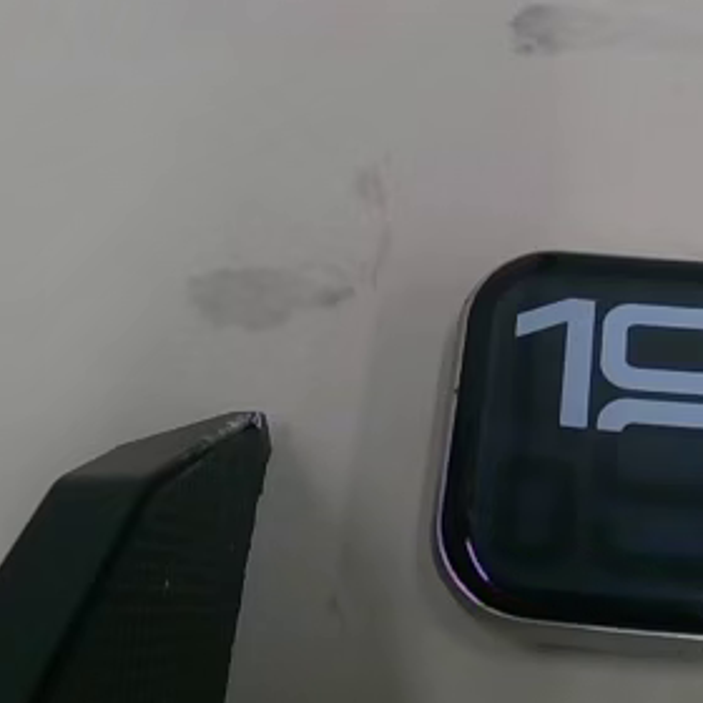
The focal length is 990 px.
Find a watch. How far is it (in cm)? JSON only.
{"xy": [633, 392], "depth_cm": 9.8}
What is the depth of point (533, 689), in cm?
9.1
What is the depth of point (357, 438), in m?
0.102
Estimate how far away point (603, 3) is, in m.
0.132
